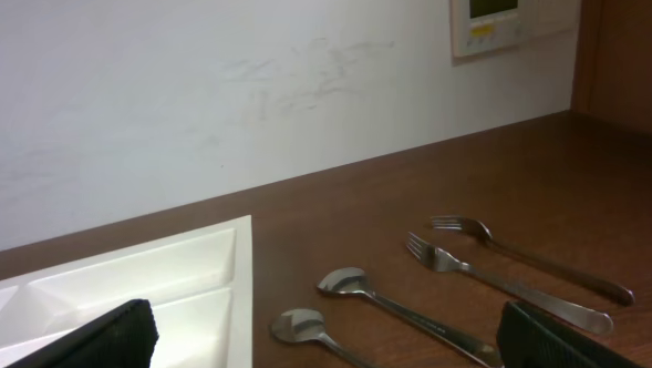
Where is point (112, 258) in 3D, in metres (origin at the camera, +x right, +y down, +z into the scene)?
(-0.244, 0.085, 0.404)

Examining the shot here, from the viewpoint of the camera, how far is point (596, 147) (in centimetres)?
53.0

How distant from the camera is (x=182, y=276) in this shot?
1.369 feet

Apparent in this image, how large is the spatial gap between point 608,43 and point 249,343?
709mm

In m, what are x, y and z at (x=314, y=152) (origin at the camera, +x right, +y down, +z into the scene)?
(-0.020, -0.055, 0.632)

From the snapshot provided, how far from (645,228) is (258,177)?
52.0 centimetres

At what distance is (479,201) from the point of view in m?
0.464

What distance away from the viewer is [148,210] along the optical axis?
620 mm

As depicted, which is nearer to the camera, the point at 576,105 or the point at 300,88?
the point at 300,88

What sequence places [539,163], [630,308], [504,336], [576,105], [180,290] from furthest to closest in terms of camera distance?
[576,105]
[539,163]
[180,290]
[630,308]
[504,336]

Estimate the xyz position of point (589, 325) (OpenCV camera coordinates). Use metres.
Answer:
(0.202, 0.108, 0.274)

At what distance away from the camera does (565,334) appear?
0.072 m

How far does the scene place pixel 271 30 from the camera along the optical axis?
54.1 cm

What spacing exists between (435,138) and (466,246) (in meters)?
0.319

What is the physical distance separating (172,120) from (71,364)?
55.6cm

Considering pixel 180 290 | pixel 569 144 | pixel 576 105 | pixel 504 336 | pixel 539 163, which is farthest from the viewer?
pixel 576 105

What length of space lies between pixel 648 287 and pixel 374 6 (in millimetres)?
482

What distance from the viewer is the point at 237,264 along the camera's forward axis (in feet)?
1.164

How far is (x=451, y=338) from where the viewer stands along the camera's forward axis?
28.6 cm

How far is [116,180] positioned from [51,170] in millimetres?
96

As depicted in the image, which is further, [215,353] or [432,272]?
[432,272]

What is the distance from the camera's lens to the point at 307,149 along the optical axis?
627 mm
